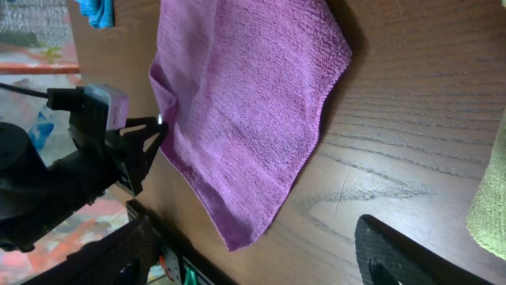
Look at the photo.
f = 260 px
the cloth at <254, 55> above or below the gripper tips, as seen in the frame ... above
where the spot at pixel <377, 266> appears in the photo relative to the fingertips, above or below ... below
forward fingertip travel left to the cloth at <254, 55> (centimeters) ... 18.3
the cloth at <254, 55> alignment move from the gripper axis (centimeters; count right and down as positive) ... 0.2, -4.4
